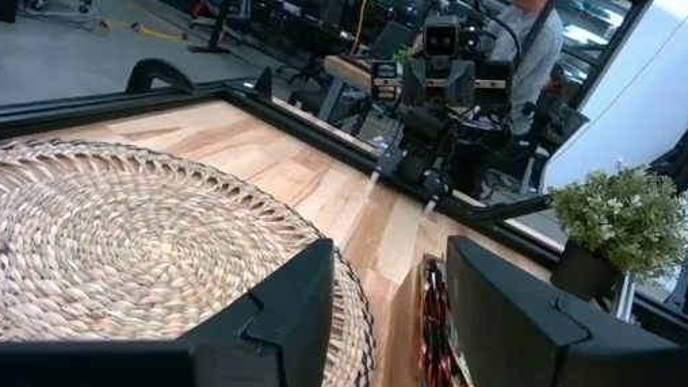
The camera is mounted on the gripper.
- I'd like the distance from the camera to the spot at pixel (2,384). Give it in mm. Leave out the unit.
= 36
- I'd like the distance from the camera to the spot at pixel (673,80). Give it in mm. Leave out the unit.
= 3862
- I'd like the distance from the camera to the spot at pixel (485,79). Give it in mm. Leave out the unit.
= 576
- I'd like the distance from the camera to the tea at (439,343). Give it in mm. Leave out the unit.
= 309
